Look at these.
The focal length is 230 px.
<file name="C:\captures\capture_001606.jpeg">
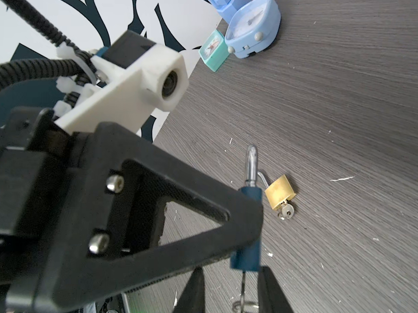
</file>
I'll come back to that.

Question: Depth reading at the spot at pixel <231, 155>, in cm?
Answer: Around 37.4 cm.

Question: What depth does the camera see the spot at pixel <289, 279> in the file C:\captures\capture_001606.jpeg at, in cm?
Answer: About 24.8 cm.

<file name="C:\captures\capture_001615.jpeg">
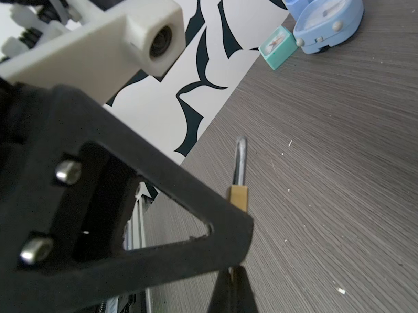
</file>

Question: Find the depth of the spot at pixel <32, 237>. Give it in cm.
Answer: I'd estimate 7.0 cm.

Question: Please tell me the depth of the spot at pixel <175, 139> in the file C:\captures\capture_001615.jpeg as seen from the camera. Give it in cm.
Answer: About 61.0 cm.

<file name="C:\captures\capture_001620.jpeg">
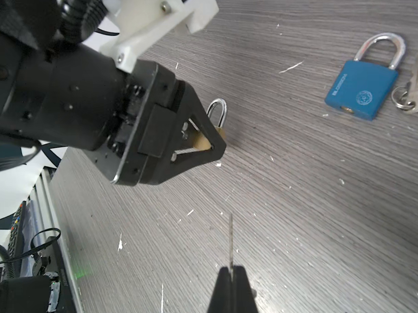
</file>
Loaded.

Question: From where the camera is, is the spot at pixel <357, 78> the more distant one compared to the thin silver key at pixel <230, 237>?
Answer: No.

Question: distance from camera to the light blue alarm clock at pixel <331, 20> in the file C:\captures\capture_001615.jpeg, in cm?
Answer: 29.3 cm, roughly.

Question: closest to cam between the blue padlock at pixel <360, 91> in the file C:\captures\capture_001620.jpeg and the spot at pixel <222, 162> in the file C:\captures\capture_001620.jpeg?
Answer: The blue padlock at pixel <360, 91> in the file C:\captures\capture_001620.jpeg, I think.

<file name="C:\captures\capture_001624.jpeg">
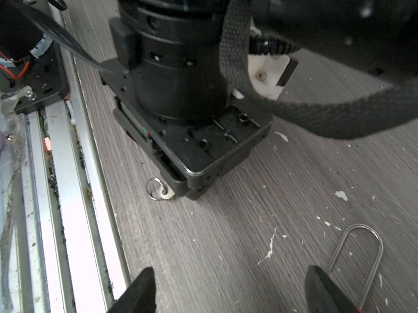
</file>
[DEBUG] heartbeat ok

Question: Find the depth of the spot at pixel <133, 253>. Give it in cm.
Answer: 21.2 cm, roughly.

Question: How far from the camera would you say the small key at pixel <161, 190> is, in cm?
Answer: 23.0 cm from the camera.

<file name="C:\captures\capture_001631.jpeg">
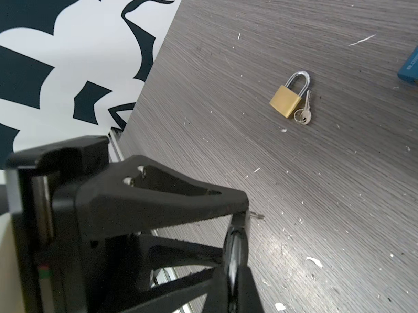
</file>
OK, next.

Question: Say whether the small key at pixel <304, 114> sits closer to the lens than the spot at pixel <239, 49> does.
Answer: Yes.

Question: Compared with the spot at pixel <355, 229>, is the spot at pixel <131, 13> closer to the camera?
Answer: No.

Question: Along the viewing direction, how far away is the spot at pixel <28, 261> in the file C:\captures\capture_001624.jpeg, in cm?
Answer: Roughly 21.9 cm.

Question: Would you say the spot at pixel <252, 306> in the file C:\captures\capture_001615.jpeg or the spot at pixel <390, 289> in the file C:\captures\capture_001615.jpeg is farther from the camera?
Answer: Looks like the spot at pixel <390, 289> in the file C:\captures\capture_001615.jpeg.

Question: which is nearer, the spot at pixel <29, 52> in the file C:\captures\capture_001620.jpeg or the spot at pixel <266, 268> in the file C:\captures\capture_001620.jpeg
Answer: The spot at pixel <29, 52> in the file C:\captures\capture_001620.jpeg is in front.

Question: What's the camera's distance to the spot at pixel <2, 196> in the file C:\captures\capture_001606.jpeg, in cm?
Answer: I'd estimate 8.4 cm.

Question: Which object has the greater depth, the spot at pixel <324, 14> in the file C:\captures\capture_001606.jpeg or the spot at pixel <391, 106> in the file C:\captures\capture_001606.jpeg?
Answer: The spot at pixel <324, 14> in the file C:\captures\capture_001606.jpeg lies farther out.

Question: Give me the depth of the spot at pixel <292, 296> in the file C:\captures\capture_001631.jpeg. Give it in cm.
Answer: I'd say 23.1 cm.

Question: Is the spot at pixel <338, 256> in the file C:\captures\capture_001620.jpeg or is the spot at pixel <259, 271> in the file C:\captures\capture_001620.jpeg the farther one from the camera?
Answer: That would be the spot at pixel <259, 271> in the file C:\captures\capture_001620.jpeg.

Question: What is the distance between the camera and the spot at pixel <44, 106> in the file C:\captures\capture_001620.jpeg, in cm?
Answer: Its depth is about 11.9 cm.

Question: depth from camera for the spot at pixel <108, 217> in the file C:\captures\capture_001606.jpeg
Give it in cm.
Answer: Approximately 9.3 cm.

